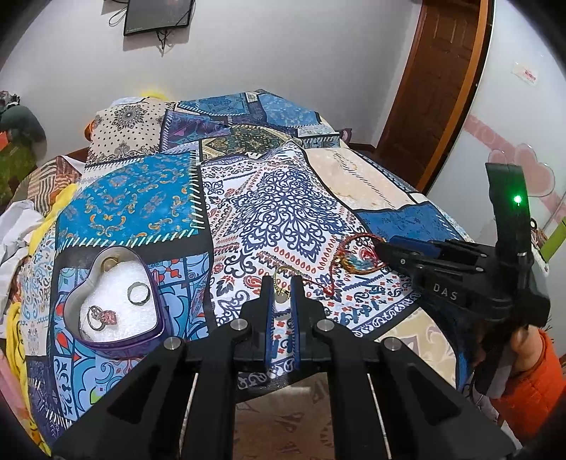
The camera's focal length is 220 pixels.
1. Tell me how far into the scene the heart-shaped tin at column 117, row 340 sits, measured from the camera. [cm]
Close to 10.9 cm.
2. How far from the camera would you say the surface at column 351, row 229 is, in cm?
I'd estimate 21.4 cm.
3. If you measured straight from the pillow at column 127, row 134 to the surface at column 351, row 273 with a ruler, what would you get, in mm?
Straight line: 580 mm.
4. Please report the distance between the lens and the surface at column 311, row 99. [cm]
The camera is 150.5 cm from the surface at column 311, row 99.
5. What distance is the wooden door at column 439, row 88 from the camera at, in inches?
Somewhere near 46.6 in.
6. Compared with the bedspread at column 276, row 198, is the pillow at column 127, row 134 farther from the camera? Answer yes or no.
yes
